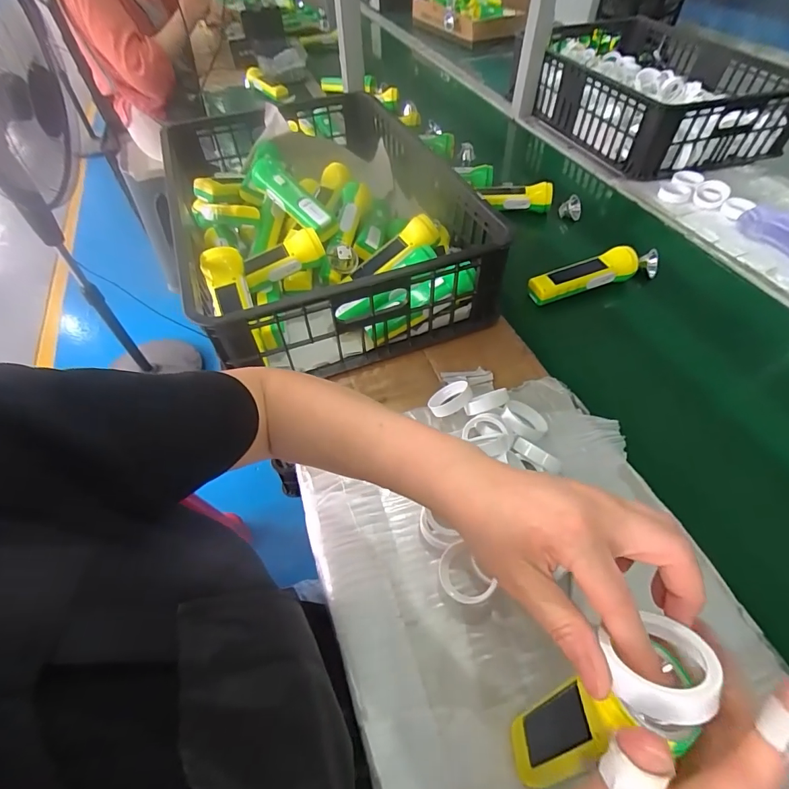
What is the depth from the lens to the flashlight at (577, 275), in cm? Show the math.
Opposite edges: (529, 297), (639, 256)
Actual span parallel to the image plane: about 17.9 cm
Apparent span = sqrt((639 - 529)^2 + (297 - 256)^2) = 117 px
Focal length: about 420 px
Distance from the camera = focal length * actual span / apparent span = 420 * 17.9 / 117 = 64.3 cm
